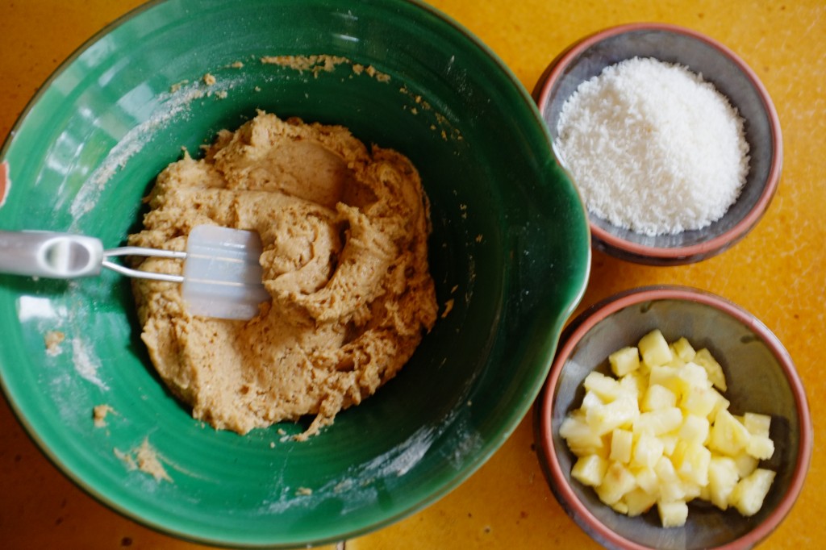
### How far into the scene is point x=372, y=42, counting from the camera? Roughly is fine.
39 cm

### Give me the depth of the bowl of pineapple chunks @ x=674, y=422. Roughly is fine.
43 cm

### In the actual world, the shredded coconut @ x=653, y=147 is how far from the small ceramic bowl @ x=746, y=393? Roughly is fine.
13 cm

